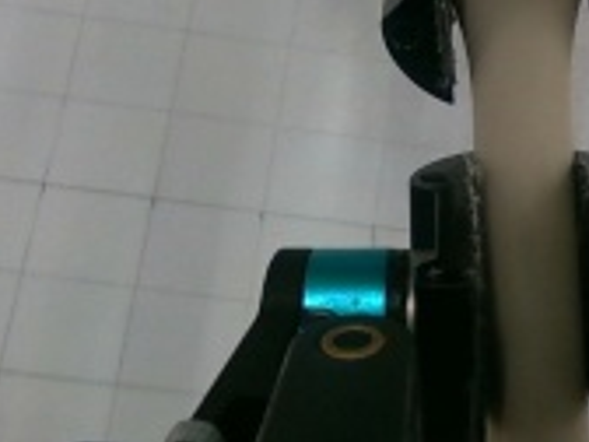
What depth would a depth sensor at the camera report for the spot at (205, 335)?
Approximately 0.166 meters.
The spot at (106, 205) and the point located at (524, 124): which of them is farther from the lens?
The spot at (106, 205) is more distant.
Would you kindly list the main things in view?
Black gripper with a teal part, long pale object, white gridded surface
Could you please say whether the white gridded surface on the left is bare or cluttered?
Bare
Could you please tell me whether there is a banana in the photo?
No, there is no banana in view.
